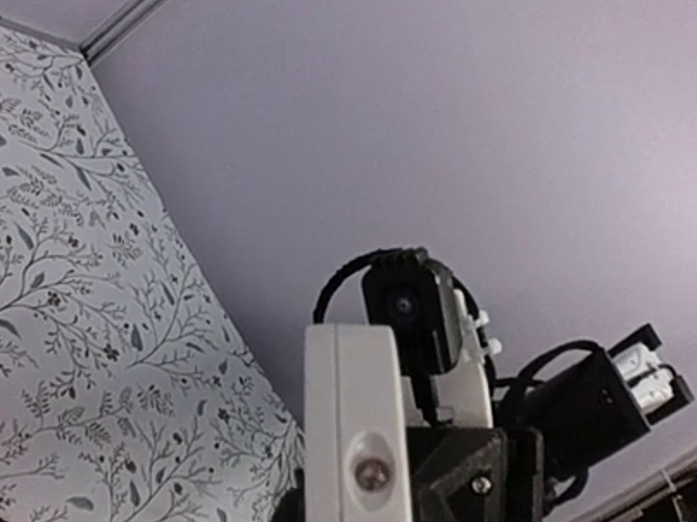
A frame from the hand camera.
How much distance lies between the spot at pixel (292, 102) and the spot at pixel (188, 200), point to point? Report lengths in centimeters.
Around 21.1 cm.
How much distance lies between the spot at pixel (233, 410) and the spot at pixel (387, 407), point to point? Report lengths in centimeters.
Around 61.5 cm.
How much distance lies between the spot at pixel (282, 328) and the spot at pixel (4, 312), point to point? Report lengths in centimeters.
Around 44.4 cm.
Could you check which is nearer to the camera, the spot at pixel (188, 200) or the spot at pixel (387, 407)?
The spot at pixel (387, 407) is in front.
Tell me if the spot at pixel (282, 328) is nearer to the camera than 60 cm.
Nope
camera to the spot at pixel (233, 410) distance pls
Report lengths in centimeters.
The depth is 66.3 cm.
